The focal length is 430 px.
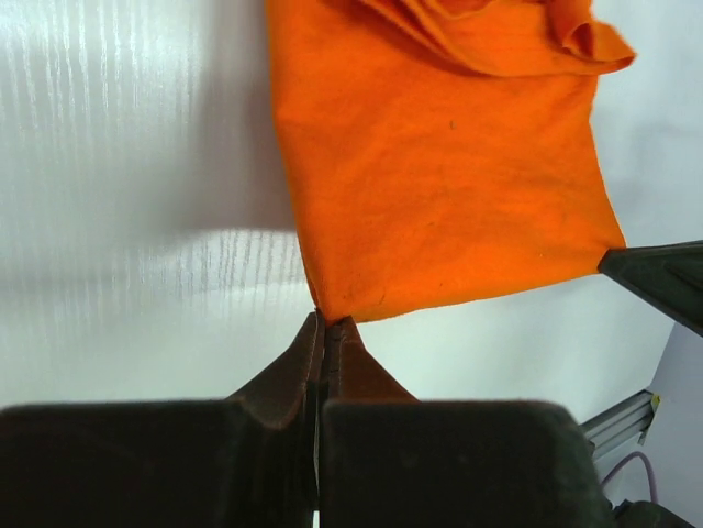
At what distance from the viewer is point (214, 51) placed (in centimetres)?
16.1

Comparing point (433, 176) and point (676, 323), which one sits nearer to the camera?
point (433, 176)

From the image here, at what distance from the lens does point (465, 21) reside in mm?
197

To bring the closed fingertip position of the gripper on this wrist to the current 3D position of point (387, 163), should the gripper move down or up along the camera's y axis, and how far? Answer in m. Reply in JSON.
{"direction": "up", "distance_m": 0.062}

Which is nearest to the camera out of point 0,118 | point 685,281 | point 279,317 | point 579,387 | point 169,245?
point 0,118

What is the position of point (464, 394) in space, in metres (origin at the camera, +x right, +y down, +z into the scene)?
(0.088, 0.100, 0.343)

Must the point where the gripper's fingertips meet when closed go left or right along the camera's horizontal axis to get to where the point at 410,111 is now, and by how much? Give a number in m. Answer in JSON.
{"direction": "right", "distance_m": 0.031}

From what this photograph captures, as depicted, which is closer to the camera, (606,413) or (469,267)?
(469,267)

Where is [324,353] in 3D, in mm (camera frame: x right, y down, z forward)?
(-7, 20, 104)

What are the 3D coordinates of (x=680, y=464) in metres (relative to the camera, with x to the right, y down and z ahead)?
(0.512, 0.307, 0.669)

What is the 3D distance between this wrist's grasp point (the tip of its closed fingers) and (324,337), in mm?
32

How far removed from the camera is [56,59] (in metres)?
0.14

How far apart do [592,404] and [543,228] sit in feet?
1.31

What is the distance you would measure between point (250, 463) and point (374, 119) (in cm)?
15.7

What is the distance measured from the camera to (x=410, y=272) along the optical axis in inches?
6.52

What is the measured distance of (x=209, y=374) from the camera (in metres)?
0.20

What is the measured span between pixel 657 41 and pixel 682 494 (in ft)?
2.25

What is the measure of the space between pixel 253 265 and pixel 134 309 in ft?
0.17

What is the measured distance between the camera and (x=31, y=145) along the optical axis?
139 mm

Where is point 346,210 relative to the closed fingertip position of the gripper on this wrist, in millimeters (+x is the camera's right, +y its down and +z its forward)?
(4, -40, 7)

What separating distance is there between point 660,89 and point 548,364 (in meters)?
0.27

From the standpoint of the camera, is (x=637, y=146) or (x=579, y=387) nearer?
(x=637, y=146)

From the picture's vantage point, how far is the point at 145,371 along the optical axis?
18.5cm

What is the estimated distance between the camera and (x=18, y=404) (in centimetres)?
16.0

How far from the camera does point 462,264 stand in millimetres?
187

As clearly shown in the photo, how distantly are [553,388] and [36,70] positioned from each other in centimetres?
47.3

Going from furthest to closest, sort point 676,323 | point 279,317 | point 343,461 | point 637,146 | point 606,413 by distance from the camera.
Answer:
point 676,323, point 606,413, point 637,146, point 279,317, point 343,461
